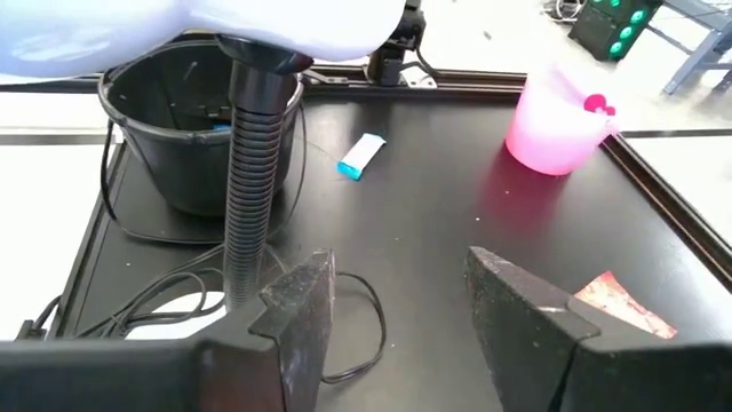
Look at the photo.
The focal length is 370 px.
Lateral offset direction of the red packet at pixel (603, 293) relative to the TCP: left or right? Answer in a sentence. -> With respect to the fingers, the red packet at pixel (603, 293) is located on the right.
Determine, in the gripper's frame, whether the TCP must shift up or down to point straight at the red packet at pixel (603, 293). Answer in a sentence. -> In gripper coordinates, the vertical direction toward the red packet at pixel (603, 293) is down.
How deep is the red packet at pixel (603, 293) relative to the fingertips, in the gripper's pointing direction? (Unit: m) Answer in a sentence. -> Counting only the direction the gripper points, the red packet at pixel (603, 293) is ahead of the jaw tips by 0.253 m.
